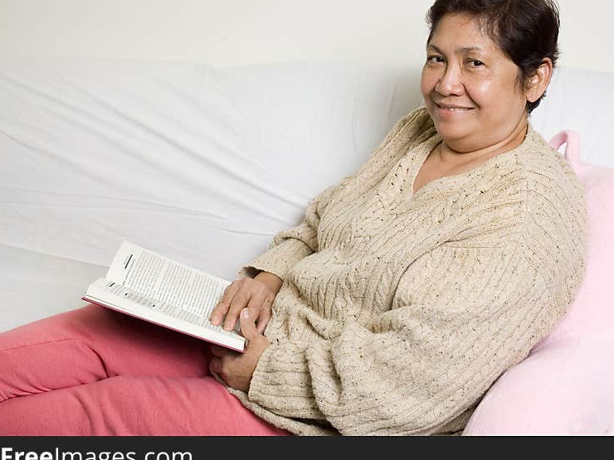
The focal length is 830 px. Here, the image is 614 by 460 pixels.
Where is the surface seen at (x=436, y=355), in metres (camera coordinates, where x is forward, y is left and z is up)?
(1.21, -0.19, -0.18)

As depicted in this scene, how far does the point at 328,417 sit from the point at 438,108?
0.58m

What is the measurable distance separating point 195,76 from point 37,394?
1.04 m

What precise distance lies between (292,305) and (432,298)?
32 cm

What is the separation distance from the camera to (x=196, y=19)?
2.33m

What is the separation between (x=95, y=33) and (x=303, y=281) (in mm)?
1250

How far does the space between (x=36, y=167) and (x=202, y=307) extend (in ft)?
2.77

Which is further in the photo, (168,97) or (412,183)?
(168,97)

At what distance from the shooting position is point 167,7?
2322mm

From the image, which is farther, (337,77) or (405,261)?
(337,77)

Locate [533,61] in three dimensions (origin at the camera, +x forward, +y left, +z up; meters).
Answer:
(1.41, -0.38, 0.29)

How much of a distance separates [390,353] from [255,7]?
1363mm

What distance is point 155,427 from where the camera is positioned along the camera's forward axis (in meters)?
1.30

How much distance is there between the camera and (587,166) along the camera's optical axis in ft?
5.17

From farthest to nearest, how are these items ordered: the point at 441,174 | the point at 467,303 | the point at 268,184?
the point at 268,184 → the point at 441,174 → the point at 467,303

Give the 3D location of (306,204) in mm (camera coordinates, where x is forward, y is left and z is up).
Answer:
(2019, 1, 63)

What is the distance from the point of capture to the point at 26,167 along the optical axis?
6.80ft

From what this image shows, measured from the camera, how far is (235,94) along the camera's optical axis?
2.11 metres

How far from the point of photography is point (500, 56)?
1383 millimetres

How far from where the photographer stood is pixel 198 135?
6.82ft

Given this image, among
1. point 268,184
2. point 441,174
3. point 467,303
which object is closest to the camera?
point 467,303

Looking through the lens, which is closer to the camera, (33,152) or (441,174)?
(441,174)

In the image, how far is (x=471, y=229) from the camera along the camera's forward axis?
4.25 feet
